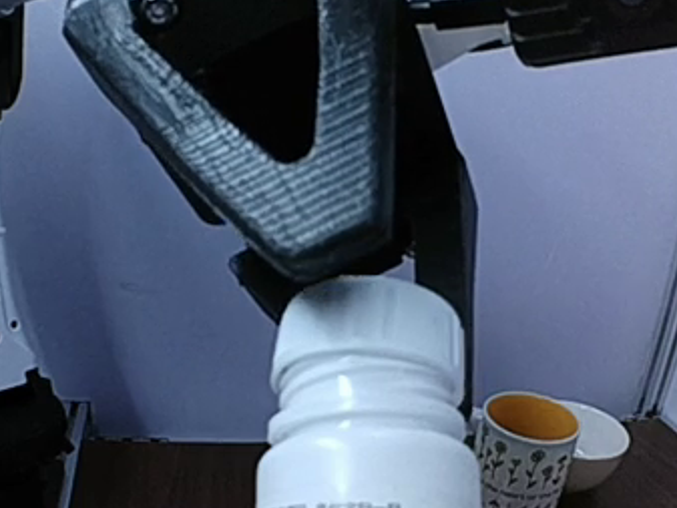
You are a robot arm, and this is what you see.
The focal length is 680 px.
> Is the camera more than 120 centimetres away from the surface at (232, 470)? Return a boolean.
false
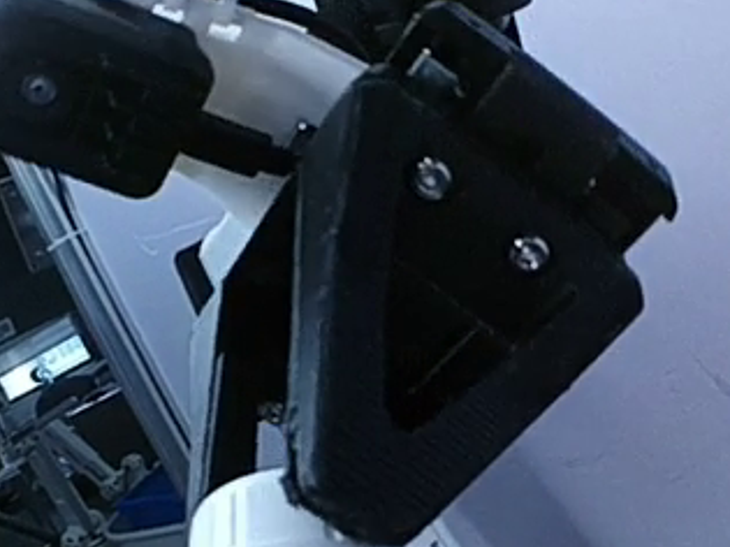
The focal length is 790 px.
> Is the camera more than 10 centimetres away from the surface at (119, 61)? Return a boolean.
true
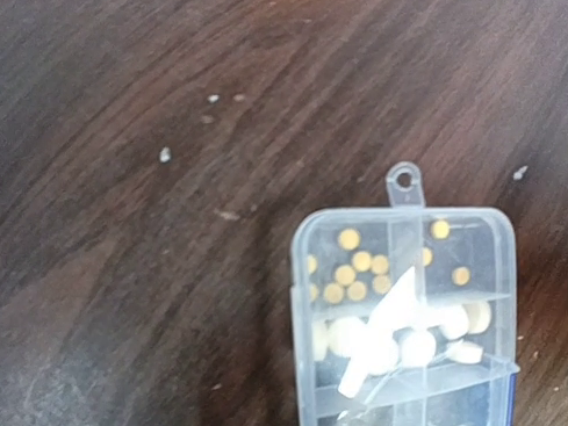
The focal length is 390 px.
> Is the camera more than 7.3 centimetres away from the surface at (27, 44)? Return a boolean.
true
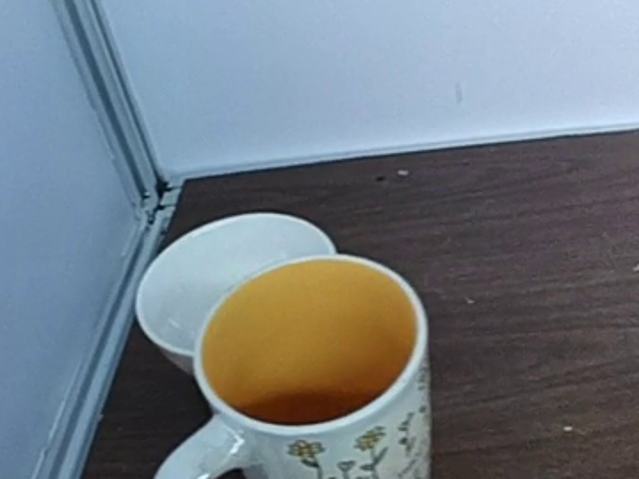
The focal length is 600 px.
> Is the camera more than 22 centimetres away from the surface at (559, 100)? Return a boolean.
true
